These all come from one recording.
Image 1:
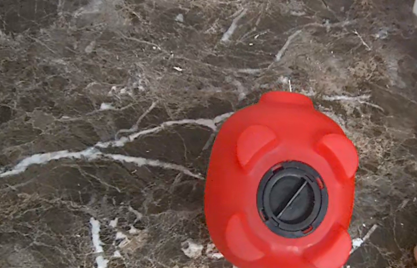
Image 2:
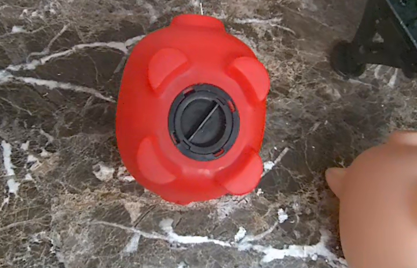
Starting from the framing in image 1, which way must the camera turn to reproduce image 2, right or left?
Right

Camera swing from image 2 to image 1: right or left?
Left

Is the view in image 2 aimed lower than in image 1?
Yes

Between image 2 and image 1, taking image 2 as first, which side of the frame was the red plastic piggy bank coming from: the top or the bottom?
The top

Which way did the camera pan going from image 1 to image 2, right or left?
Right

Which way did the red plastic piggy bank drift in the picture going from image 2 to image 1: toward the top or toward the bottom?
Toward the bottom

